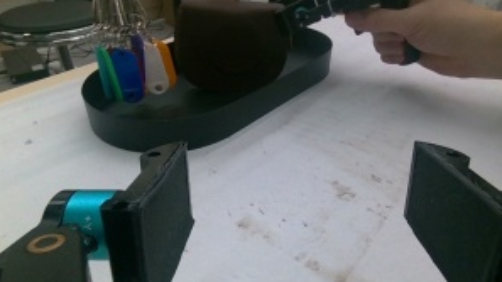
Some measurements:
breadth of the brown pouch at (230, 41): 10.5 cm
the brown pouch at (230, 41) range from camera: 33.3 cm
